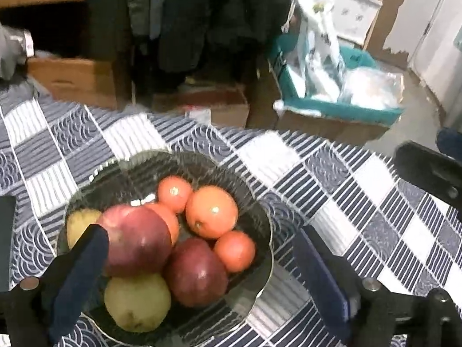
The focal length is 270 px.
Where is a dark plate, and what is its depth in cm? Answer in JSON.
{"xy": [131, 181], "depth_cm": 36.5}
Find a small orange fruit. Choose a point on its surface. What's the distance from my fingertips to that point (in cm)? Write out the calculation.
Where the fingertips would meet: at (199, 224), depth ≈ 13.1 cm
Small orange fruit: at (212, 211), depth ≈ 29.8 cm
Ahead = object depth - fingertip depth = 29.8 - 13.1 = 16.7 cm
Right of the fingertips ≈ 1.5 cm
Down from the fingertips ≈ 3.0 cm
Distance = √(ahead² + right² + down²) = √(16.7² + 1.5² + 3.0²) = 17.0 cm
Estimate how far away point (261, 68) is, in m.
0.71
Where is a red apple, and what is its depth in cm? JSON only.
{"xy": [195, 276], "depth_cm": 24.3}
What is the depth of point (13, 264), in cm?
26.9
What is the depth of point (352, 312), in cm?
6.0
